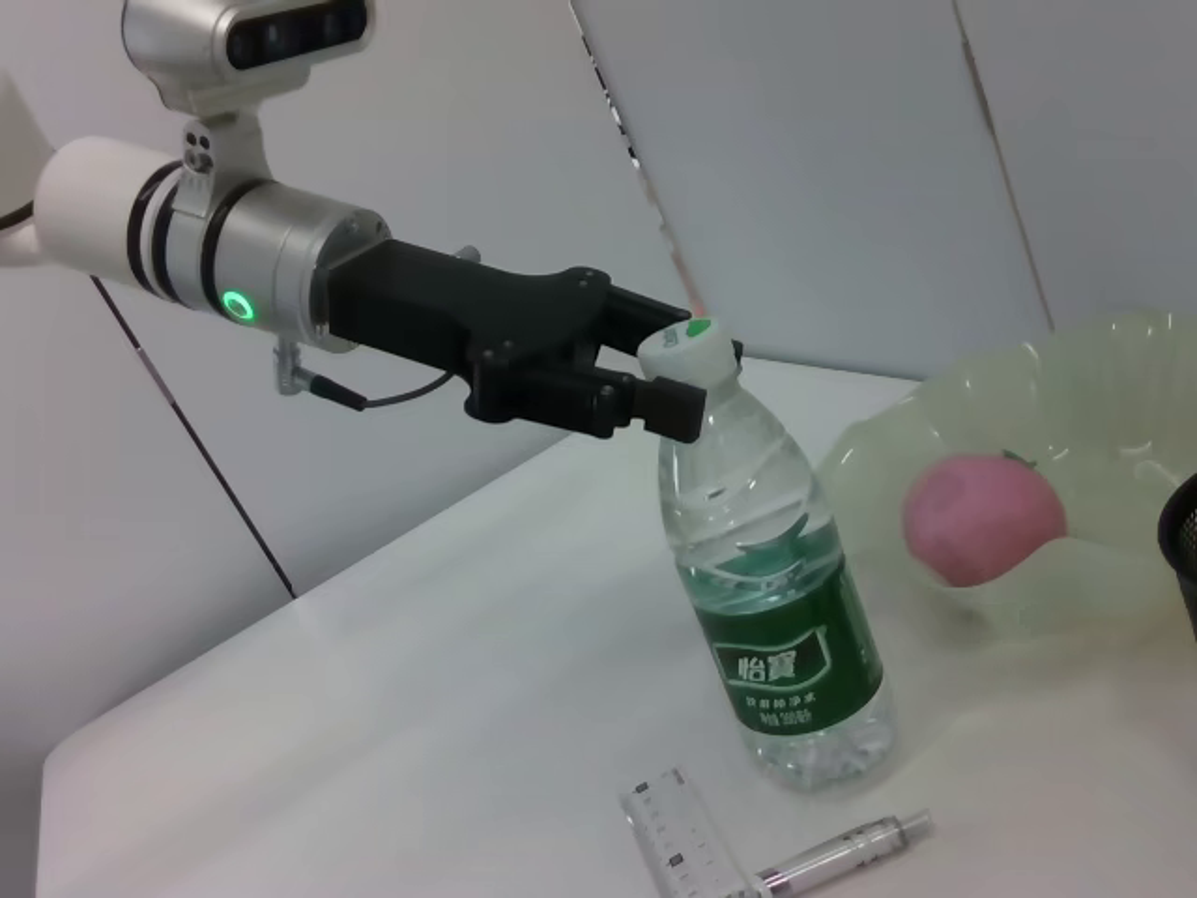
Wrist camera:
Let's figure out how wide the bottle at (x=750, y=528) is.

5.8 centimeters

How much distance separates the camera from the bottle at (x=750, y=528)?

38.8 centimeters

